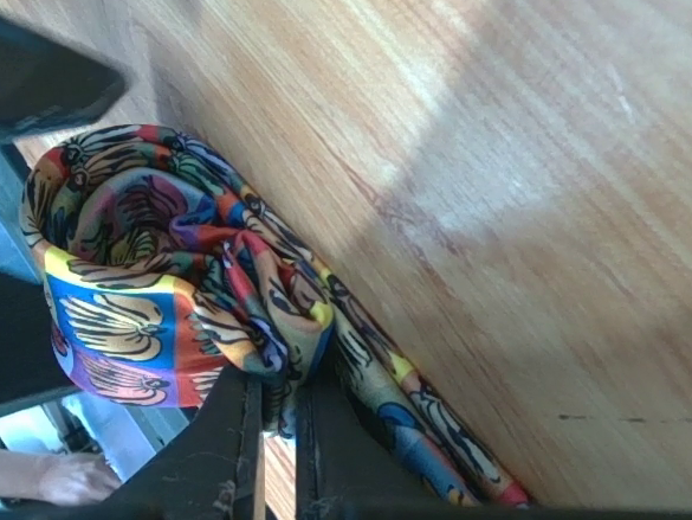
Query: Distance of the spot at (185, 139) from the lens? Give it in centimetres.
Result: around 14.6 centimetres
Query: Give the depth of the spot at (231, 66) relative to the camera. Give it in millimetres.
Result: around 123 millimetres
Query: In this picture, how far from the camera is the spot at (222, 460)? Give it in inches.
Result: around 3.6 inches
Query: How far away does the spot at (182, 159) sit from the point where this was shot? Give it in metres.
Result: around 0.144 metres
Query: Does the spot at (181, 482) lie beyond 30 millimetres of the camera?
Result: yes
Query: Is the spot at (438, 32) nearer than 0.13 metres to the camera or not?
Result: yes
